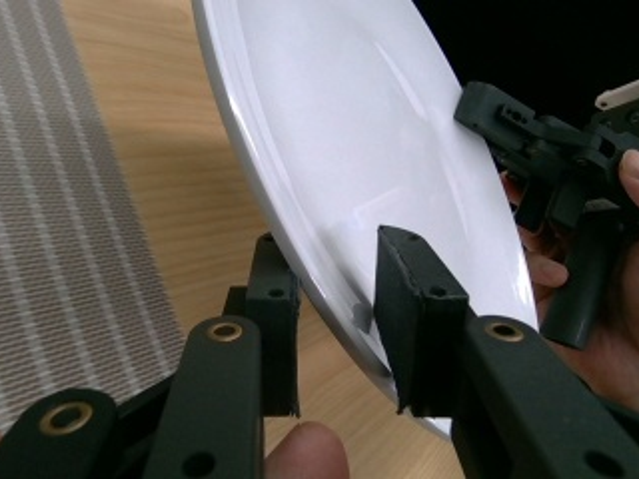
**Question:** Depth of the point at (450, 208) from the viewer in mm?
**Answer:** 213 mm

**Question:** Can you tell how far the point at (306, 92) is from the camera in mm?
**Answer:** 163 mm

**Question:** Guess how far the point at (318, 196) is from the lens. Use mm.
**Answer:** 136 mm

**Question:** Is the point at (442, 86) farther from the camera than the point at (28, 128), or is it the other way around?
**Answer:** the point at (442, 86)

